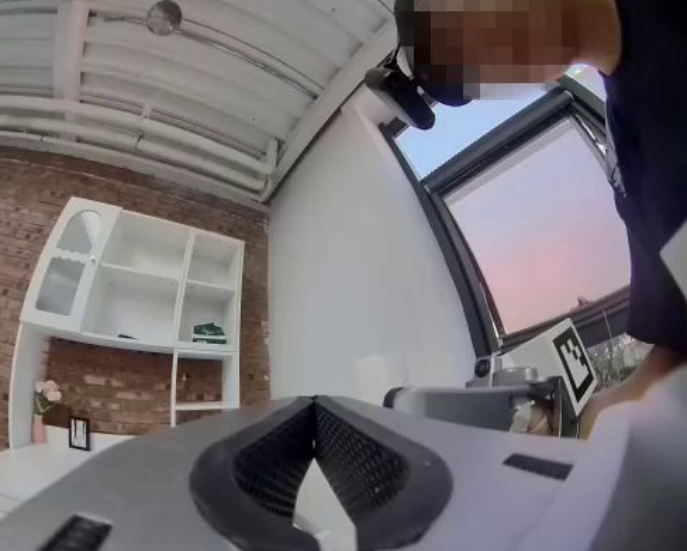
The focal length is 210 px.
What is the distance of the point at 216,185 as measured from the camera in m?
1.487

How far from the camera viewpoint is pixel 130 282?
749 millimetres

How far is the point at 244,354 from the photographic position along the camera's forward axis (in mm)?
1209

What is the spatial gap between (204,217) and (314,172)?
0.900 meters

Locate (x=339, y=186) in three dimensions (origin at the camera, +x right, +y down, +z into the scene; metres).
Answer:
(-0.013, -0.513, 1.185)

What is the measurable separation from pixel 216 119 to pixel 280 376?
6.538 ft

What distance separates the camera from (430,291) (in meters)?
0.716

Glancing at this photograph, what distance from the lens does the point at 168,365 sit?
0.853m

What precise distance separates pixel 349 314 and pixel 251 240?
113.9 centimetres

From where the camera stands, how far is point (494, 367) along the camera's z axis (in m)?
0.166

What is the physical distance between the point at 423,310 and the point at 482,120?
3.897 feet

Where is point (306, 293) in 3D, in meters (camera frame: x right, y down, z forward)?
(-0.210, 0.103, 1.178)

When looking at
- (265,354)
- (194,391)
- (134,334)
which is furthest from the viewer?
(265,354)

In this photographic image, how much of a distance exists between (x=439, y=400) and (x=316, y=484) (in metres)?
1.226

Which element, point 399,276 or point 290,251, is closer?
point 399,276

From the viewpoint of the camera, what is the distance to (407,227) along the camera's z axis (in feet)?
2.678

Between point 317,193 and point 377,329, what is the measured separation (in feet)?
3.166

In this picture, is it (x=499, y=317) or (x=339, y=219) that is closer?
(x=499, y=317)

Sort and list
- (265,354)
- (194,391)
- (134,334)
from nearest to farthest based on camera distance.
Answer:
(134,334) < (194,391) < (265,354)

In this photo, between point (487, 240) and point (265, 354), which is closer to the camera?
point (487, 240)

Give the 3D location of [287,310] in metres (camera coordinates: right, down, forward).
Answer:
(-0.345, 0.220, 1.276)

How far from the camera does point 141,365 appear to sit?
75.0 centimetres

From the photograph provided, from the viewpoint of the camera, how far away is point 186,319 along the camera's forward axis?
0.965m
